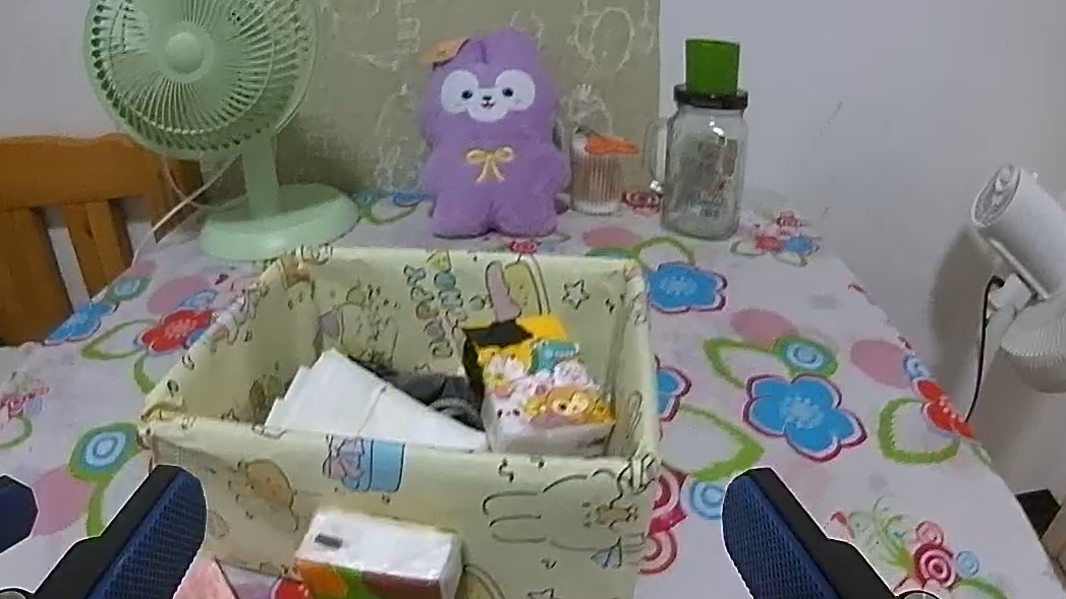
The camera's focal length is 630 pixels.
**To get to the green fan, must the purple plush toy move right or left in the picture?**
Left.

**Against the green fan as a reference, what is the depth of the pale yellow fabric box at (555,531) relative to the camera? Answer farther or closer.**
Closer.

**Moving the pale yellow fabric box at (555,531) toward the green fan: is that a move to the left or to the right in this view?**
Left.

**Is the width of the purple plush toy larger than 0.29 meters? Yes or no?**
No.

